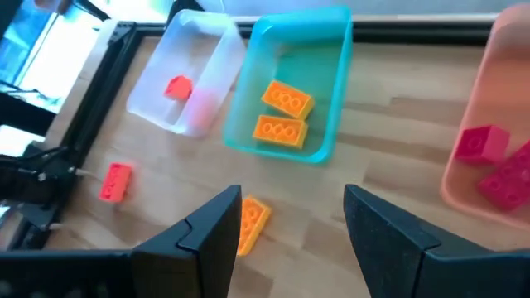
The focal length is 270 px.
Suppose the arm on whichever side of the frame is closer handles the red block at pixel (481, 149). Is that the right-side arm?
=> yes
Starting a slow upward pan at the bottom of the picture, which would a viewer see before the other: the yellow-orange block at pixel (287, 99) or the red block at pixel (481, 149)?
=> the red block
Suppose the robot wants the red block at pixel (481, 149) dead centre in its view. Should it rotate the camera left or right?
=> right
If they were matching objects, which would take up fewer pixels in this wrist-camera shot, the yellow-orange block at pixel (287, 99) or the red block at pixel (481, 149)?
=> the yellow-orange block
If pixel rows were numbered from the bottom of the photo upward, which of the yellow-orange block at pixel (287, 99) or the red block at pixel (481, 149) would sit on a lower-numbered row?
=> the red block
